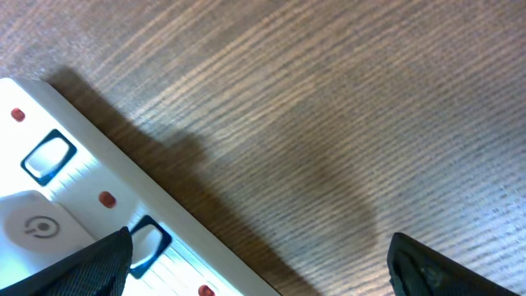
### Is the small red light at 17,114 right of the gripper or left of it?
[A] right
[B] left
[B]

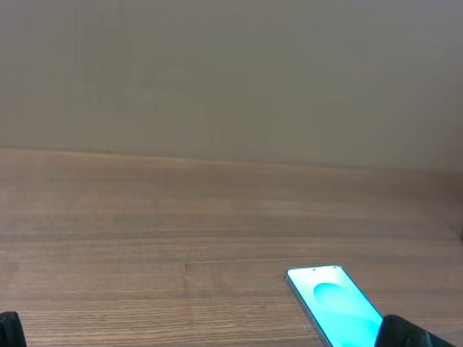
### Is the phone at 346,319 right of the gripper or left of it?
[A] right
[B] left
[A]

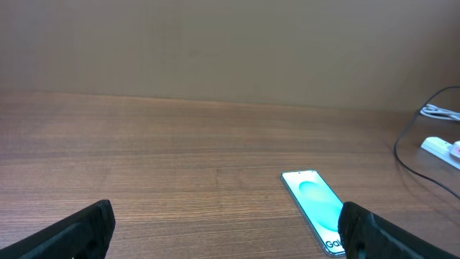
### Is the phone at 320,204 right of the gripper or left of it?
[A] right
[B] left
[A]

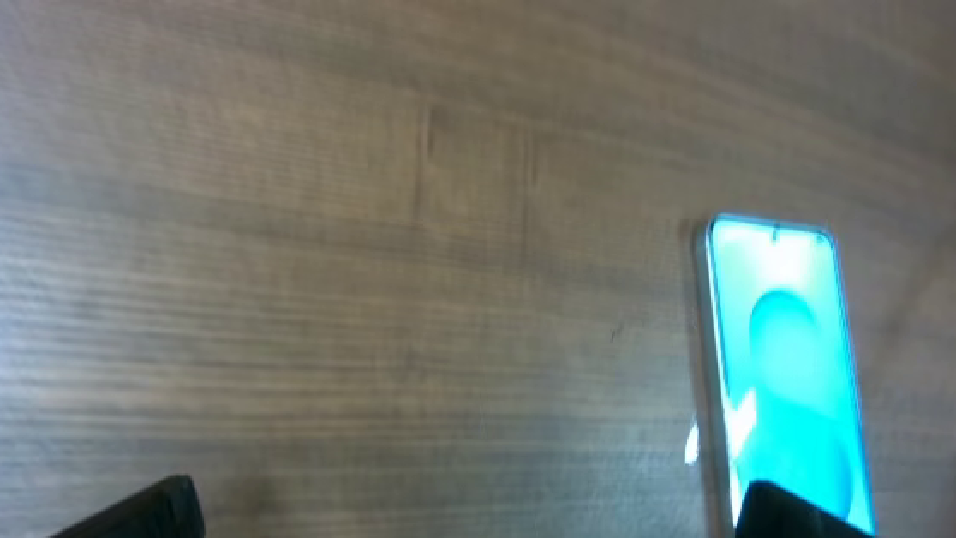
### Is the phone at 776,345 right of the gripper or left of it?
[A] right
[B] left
[A]

